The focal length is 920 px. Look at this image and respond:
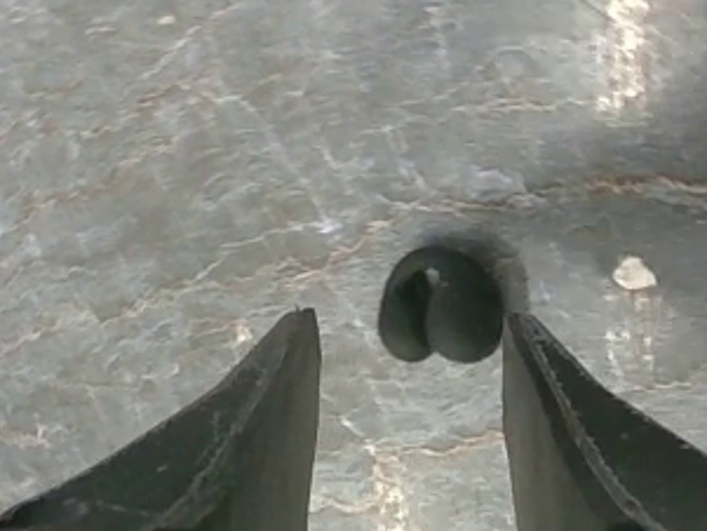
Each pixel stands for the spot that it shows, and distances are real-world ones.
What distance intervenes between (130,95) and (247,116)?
0.115 feet

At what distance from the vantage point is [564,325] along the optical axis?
0.169 m

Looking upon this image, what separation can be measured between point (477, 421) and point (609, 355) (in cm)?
3.5

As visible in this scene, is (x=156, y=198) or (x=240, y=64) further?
(x=156, y=198)

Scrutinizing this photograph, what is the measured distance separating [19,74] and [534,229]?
14.1 cm

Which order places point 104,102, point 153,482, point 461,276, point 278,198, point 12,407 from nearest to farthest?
point 153,482 → point 461,276 → point 278,198 → point 104,102 → point 12,407

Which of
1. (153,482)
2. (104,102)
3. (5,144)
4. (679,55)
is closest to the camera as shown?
(153,482)

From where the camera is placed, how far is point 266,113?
0.192 m

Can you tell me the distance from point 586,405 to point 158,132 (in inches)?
5.47

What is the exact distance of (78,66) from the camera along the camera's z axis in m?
0.220

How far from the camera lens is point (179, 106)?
20.6cm

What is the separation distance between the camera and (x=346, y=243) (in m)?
0.192

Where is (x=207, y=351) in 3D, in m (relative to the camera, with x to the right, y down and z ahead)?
(-0.035, 0.021, 0.230)

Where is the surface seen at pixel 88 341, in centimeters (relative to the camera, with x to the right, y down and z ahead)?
(-7.2, 2.0, 25.7)

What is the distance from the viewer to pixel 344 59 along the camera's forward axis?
0.578 feet

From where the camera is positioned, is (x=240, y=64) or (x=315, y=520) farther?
(x=315, y=520)

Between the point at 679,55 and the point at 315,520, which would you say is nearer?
the point at 679,55

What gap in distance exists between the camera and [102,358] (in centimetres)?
25.6

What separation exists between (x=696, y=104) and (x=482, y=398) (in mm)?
75

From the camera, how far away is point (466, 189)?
17.1cm

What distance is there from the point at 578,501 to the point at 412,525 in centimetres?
13.8

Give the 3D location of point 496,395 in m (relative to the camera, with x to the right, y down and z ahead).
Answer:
(0.029, 0.026, 0.184)

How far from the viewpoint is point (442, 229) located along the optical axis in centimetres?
17.7
